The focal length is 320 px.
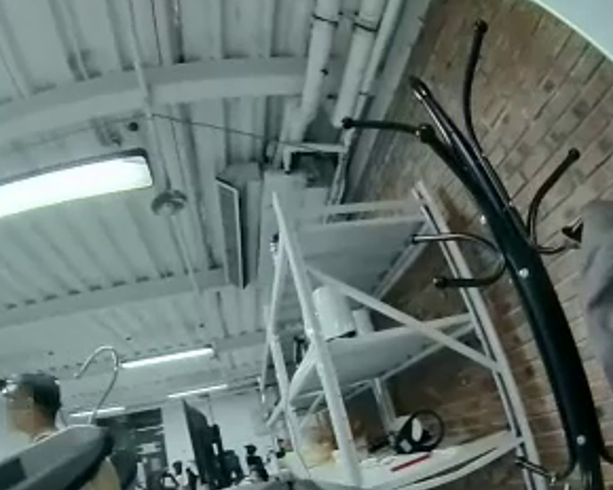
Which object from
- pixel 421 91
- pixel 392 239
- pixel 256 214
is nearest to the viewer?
pixel 421 91

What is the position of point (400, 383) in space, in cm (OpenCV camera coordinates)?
(55.6, 77.8, 168.1)

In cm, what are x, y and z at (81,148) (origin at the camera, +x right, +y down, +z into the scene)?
(-130.1, -62.8, 167.9)

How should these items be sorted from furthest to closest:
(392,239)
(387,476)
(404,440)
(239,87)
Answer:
(239,87), (392,239), (404,440), (387,476)

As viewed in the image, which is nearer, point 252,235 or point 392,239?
point 392,239

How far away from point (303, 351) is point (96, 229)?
193.9 centimetres

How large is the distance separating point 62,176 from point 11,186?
0.284m

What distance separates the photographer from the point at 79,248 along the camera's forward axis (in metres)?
2.314

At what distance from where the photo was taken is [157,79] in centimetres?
141.7

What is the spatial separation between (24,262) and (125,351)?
1712 mm

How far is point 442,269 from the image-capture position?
132.1 cm

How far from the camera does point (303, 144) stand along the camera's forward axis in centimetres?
170.1

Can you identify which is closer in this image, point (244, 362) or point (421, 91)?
point (421, 91)

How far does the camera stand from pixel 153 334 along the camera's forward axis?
3496 millimetres

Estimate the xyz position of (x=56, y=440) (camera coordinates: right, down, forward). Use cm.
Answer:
(-14.0, 10.0, 12.4)

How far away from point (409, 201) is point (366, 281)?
0.563 metres

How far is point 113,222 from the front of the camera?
2.229m

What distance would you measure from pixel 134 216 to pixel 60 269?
0.990m

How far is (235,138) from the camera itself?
2013 millimetres

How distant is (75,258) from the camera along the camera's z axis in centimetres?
237.7

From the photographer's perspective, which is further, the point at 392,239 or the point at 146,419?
the point at 146,419

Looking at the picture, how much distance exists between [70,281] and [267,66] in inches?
100.62

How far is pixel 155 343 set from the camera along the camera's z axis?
3.474 meters
